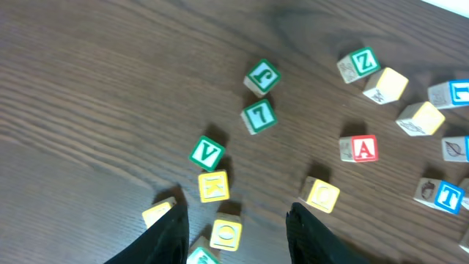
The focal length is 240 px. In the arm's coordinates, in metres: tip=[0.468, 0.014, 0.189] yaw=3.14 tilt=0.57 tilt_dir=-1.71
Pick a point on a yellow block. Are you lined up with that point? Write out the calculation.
Yellow block: at (323, 196)
Spot straight below the gripper: (221, 179)
Gap right in the image ≈ 0.113 m
Gap up in the image ≈ -0.020 m
Image right, in the arm's axes = (cos(yaw), sin(yaw)) = (cos(3.14), sin(3.14)) = (-1.000, 0.002)
Image up, in the arm's axes = (-sin(yaw), cos(yaw)) = (-0.002, -1.000)
Move = gap right × image right + gap up × image up = 0.113 × (-1.000, 0.002) + (-0.020) × (-0.002, -1.000) = (-0.113, 0.020) m
Goal = tip + move = (0.468, 0.014) + (-0.113, 0.020) = (0.355, 0.034) m
Length of the move = √((-0.113)² + 0.020²) = 0.115 m
Lined up (within 0.02 m)? 0.115 ≥ 0.02, so no
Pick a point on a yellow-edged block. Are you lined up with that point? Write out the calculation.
Yellow-edged block: at (214, 189)
Spot straight below the gripper: (221, 179)
Gap right in the image ≈ -0.008 m
Gap up in the image ≈ -0.011 m
Image right, in the arm's axes = (cos(yaw), sin(yaw)) = (cos(3.14), sin(3.14)) = (-1.000, 0.002)
Image up, in the arm's axes = (-sin(yaw), cos(yaw)) = (-0.002, -1.000)
Move = gap right × image right + gap up × image up = -0.008 × (-1.000, 0.002) + (-0.011) × (-0.002, -1.000) = (0.008, 0.011) m
Goal = tip + move = (0.468, 0.014) + (0.008, 0.011) = (0.476, 0.025) m
Length of the move = √(0.008² + 0.011²) = 0.014 m
Lined up (within 0.02 m)? 0.014 < 0.02, so yes
